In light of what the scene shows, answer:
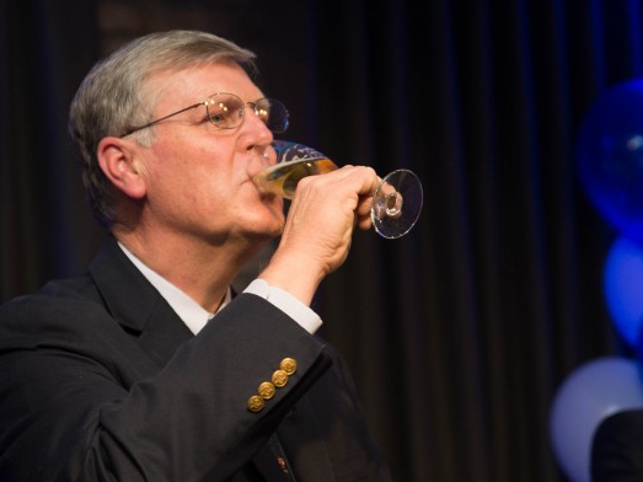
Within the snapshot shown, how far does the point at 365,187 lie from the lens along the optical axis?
5.79ft

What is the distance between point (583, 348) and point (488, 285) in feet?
1.23

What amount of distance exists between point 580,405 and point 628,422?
940 millimetres

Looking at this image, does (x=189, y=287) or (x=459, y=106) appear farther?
(x=459, y=106)

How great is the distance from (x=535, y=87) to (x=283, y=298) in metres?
2.88

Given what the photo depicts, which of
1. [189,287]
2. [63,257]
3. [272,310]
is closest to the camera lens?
[272,310]

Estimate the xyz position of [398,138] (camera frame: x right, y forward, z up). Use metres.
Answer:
(0.23, 4.12, 0.30)

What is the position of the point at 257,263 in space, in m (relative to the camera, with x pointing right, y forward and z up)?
(-0.11, 2.33, -0.04)

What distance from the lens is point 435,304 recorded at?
4.13m

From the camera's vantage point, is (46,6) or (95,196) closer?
(95,196)

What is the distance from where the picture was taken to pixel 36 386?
1.67 metres

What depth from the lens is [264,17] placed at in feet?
13.5

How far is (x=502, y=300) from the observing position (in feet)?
13.9

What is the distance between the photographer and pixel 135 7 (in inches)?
160

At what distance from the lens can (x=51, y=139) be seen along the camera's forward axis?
376 cm

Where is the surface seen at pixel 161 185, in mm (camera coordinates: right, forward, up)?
(-225, 1988, 79)

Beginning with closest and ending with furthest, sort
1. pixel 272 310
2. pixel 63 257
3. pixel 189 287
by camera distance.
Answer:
1. pixel 272 310
2. pixel 189 287
3. pixel 63 257

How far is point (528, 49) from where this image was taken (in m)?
4.33

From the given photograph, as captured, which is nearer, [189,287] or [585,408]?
[189,287]

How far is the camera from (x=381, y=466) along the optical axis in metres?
2.04

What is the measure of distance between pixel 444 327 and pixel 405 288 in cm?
19

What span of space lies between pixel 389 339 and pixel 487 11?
105 cm

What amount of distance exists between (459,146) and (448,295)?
44 centimetres
